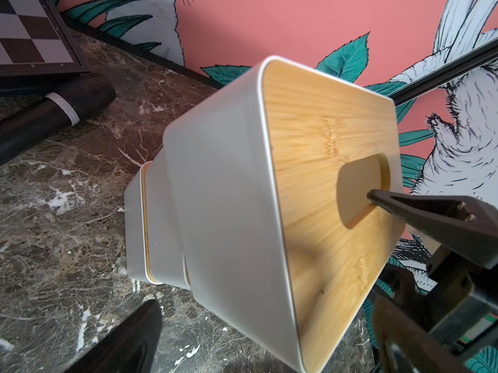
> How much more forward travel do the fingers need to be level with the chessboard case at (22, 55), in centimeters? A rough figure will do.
about 22 centimeters
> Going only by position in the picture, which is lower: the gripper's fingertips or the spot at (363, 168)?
the gripper's fingertips
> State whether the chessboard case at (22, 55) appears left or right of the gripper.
left
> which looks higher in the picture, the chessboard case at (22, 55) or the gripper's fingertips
the chessboard case at (22, 55)
